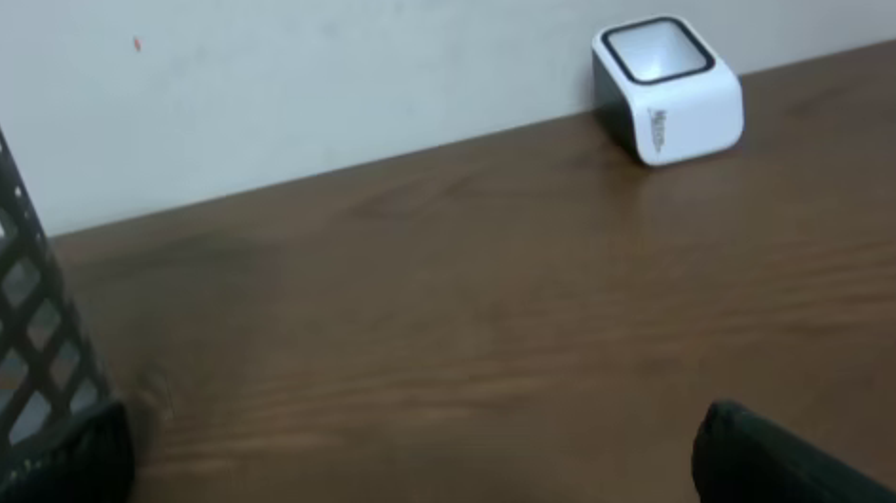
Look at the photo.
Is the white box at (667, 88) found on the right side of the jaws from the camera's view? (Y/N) Y.
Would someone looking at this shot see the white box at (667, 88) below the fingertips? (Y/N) N.
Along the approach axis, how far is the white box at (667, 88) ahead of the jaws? 402 millimeters.
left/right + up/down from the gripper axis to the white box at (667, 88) 194 millimeters to the right, 49 millimeters down.
